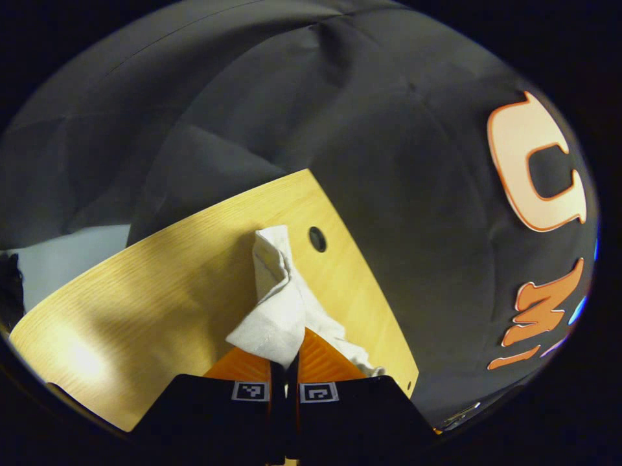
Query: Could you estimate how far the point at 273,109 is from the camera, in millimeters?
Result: 286
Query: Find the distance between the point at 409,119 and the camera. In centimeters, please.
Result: 22.9
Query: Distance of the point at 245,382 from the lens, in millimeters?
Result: 59
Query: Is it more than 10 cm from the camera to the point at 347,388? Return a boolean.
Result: false
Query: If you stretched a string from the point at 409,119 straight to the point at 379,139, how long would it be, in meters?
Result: 0.061
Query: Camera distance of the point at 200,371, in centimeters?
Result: 12.4
